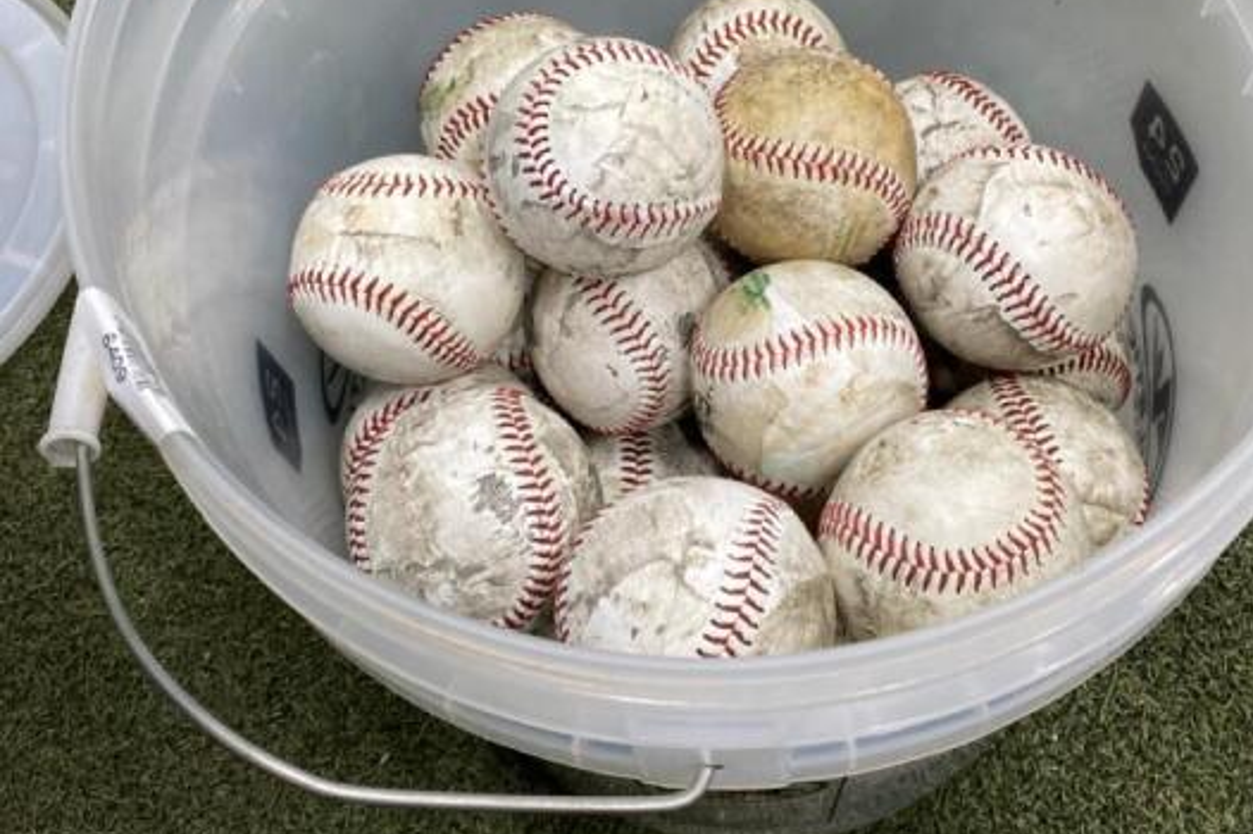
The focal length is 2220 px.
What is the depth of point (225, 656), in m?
0.704
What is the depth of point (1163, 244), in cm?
65.8
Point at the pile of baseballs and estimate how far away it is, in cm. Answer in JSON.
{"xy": [718, 337], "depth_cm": 61.4}
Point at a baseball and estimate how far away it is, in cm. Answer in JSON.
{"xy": [696, 575], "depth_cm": 55.2}
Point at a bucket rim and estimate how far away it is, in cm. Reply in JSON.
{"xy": [977, 625], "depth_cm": 47.1}
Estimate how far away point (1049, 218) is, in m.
0.611
